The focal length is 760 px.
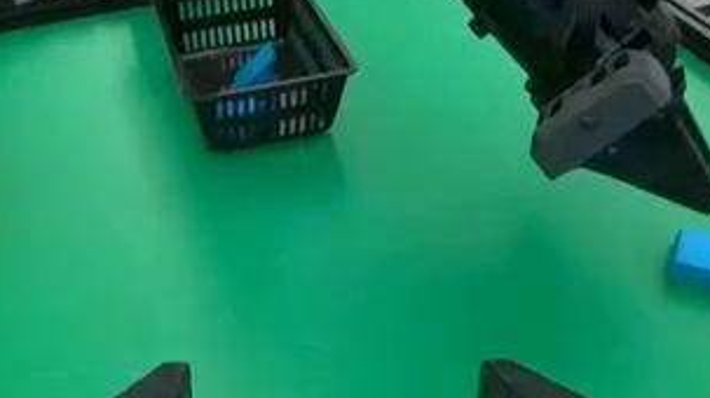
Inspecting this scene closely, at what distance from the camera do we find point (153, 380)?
0.094 metres

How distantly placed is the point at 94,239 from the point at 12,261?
0.048 metres

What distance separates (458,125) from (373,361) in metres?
0.206

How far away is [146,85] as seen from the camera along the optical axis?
1.810ft

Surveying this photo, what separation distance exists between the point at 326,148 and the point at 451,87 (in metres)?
0.111

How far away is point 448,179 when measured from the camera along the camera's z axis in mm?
480

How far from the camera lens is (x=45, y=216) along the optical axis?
441mm

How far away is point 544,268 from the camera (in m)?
0.424

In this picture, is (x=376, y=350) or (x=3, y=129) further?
(x=3, y=129)

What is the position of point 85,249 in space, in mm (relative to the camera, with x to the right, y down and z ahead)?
(-157, 29, 422)

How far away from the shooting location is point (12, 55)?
0.582 m

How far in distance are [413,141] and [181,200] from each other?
0.157 metres

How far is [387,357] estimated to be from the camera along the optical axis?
0.374 metres

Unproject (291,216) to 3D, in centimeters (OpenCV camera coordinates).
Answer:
(-3.9, 1.1, 44.9)

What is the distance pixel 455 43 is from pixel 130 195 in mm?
283

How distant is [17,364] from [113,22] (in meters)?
0.351

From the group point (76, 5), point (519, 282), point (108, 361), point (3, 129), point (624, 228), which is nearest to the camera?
point (108, 361)

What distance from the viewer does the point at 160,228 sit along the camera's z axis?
43.8cm

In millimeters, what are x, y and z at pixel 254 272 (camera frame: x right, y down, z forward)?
(-57, 41, 415)

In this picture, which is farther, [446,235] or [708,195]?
[446,235]

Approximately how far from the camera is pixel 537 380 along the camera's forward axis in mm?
97

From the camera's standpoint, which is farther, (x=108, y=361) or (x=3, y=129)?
(x=3, y=129)

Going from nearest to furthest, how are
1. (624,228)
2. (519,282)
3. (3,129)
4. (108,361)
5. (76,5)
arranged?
(108,361), (519,282), (624,228), (3,129), (76,5)
